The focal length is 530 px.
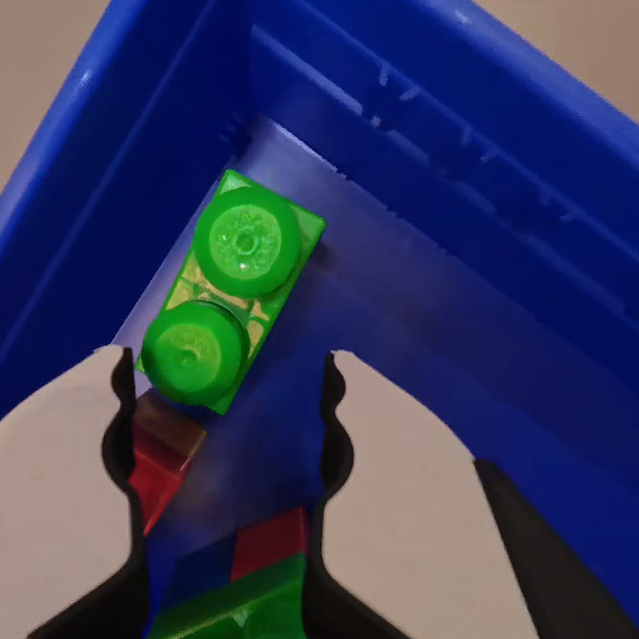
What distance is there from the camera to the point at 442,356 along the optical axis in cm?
21.5

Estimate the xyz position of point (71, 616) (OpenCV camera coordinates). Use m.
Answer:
(-0.030, 0.037, 0.056)

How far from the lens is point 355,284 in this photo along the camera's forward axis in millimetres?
211

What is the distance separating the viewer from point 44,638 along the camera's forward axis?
0.053 meters

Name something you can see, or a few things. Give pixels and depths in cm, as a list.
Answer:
- blue bin [487, 146]: 13.5 cm
- green block [229, 289]: 13.3 cm

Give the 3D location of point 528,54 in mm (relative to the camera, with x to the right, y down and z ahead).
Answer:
(35, -45, 110)

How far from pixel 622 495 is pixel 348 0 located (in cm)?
20.4

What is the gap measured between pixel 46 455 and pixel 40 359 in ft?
0.285

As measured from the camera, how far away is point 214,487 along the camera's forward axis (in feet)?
0.700

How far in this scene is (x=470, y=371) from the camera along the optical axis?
21.6 centimetres

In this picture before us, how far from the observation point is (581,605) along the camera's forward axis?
0.070 metres

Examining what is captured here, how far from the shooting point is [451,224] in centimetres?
18.8

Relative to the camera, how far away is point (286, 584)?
161 mm
